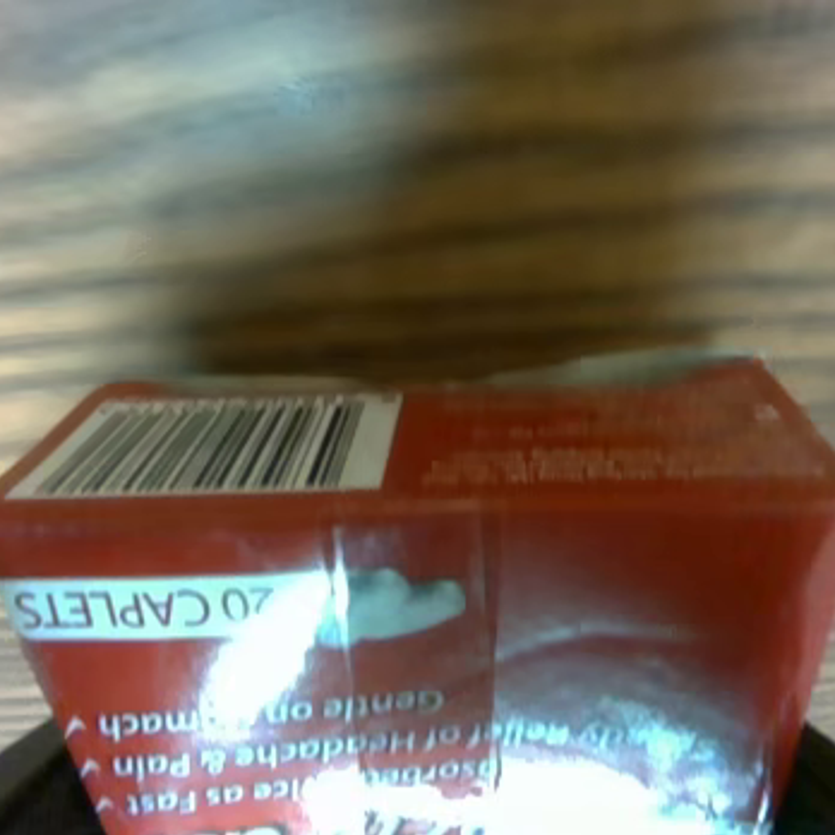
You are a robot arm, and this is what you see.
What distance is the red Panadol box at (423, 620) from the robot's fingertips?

Approx. 1.5 inches

